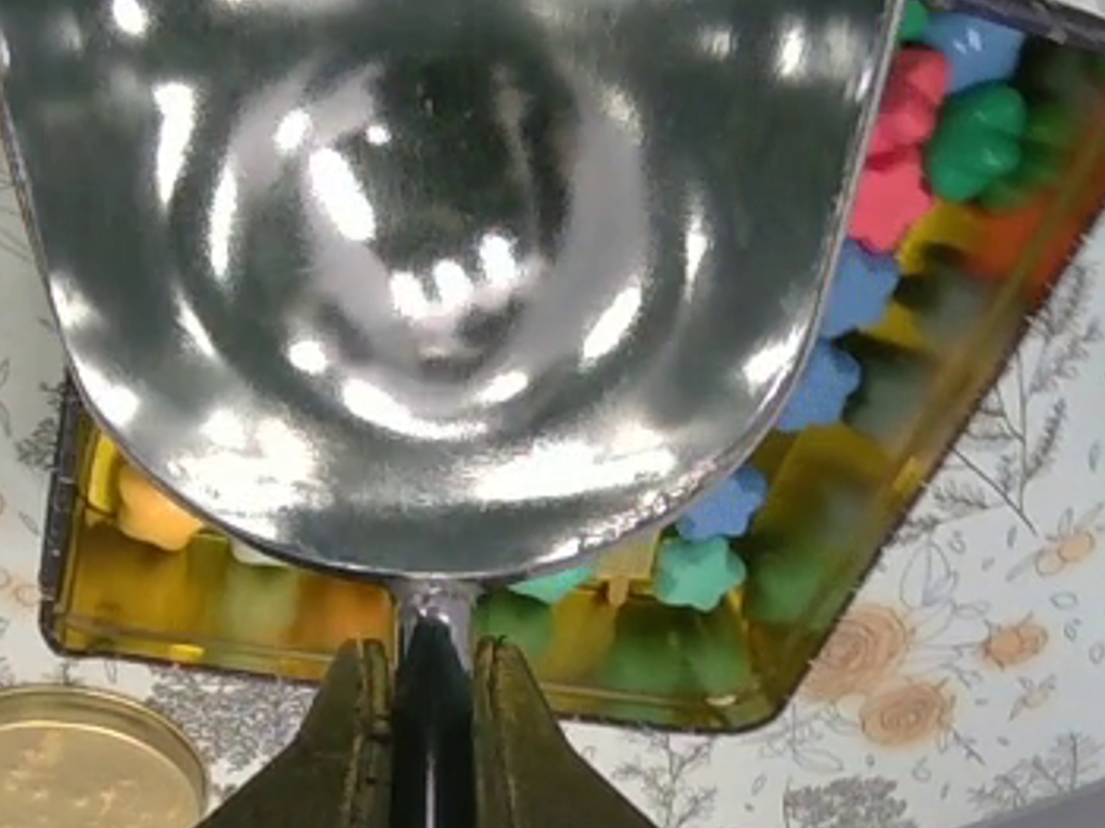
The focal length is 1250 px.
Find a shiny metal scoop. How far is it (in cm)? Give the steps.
Position in the image: (440, 67)
Edges: (17, 156), (857, 156)
Span in pixels = 857 - 17 = 840 px
Physical span ≈ 6.7 cm
Distance = focal length * physical span / span in pixels = 1250 * 6.7 / 840 = 10.0 cm
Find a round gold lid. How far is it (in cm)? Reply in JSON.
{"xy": [33, 785], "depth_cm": 34.0}
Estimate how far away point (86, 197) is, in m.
0.099
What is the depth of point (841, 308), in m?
0.266
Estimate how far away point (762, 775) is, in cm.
39.7
